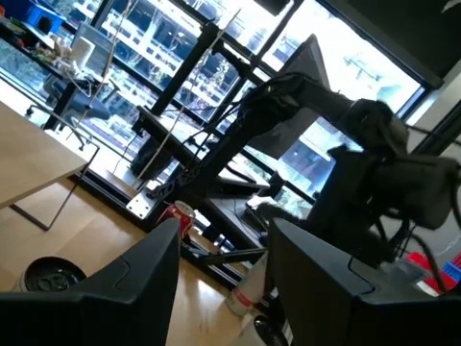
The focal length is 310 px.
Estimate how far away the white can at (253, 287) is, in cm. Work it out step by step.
True size ≈ 5.1 cm
Edge pixels: (243, 278), (262, 294)
Size in the image = √((262 - 243)² + (294 - 278)²) = 25 px
Depth = focal length · true size / size in the image = 310 · 5.1 / 25 = 63.2 cm
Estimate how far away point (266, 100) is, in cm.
59.6
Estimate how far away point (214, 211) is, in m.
0.982
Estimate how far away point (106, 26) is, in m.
3.174
